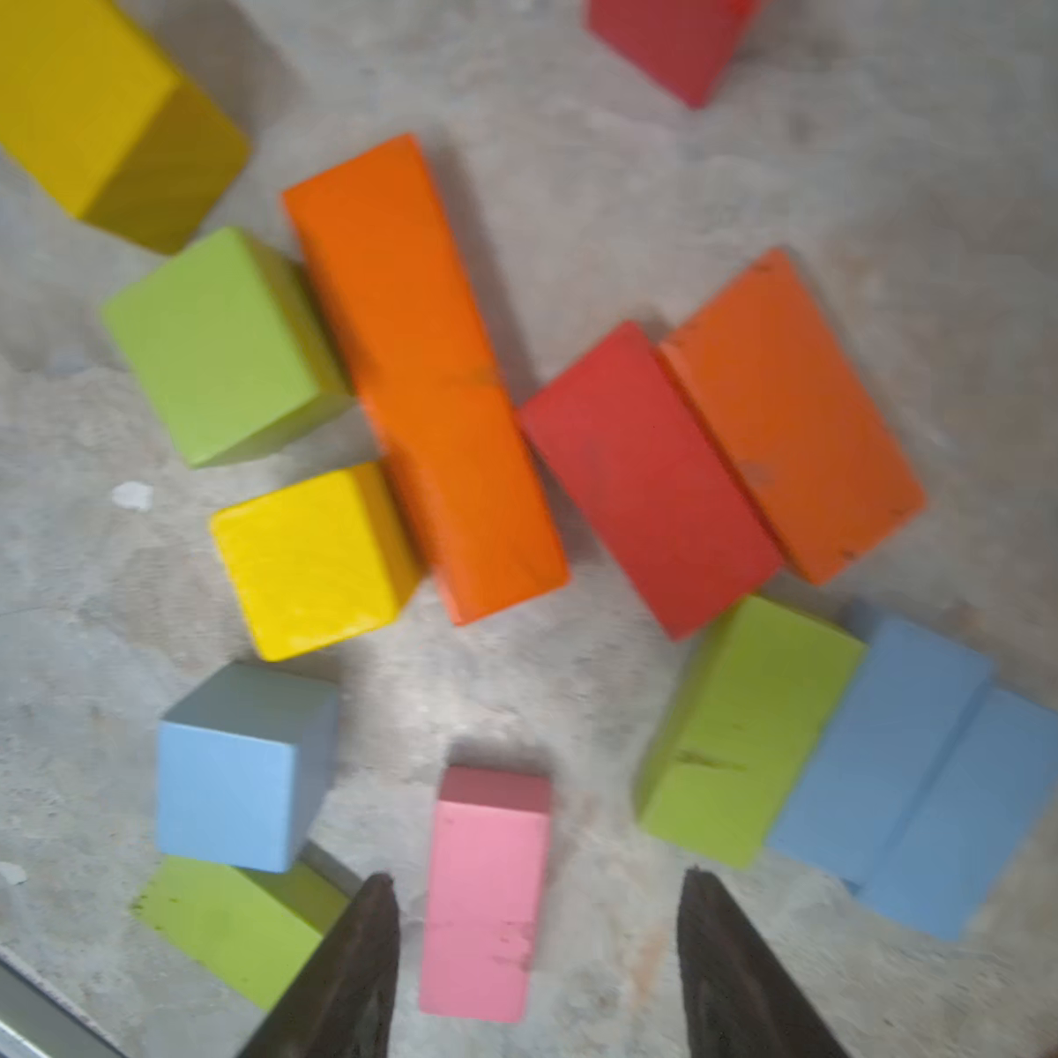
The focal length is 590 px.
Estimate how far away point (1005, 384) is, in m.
0.136
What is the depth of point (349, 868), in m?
0.166
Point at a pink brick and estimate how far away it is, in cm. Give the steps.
Location: (484, 893)
Edge pixels: (427, 887), (540, 900)
Apparent size = √((540 - 427)² + (900 - 887)²) = 114 px
Physical size ≈ 2.9 cm
Distance = focal length · physical size / apparent size = 590 · 2.9 / 114 = 15.0 cm
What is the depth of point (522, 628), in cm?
15.0
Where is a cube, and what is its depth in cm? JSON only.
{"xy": [242, 770], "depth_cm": 12.7}
